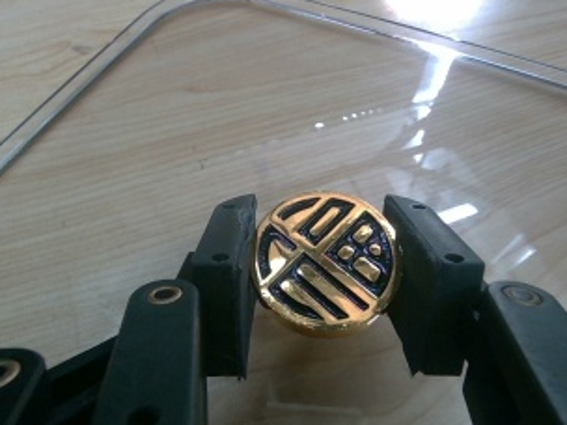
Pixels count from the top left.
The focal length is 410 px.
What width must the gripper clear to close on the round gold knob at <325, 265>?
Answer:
2.7 cm.
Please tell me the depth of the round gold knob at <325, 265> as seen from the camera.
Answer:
7.5 cm.
